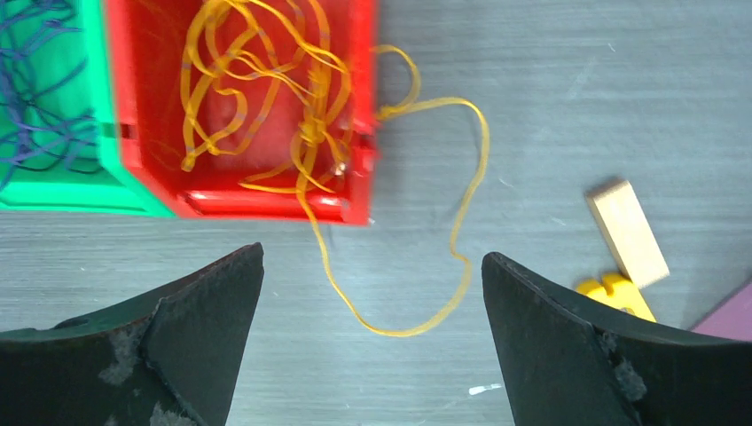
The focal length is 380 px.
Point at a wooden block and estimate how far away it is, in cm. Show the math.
Position in the image: (612, 200)
Edges: (608, 243), (648, 225)
Size in pixels = √((648 - 608)² + (243 - 225)²) = 44 px
Physical size ≈ 2.8 cm
Depth = focal length · physical size / size in pixels = 380 · 2.8 / 44 = 24.2 cm
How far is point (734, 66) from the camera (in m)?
0.24
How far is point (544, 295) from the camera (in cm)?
9.6
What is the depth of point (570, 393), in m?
0.08
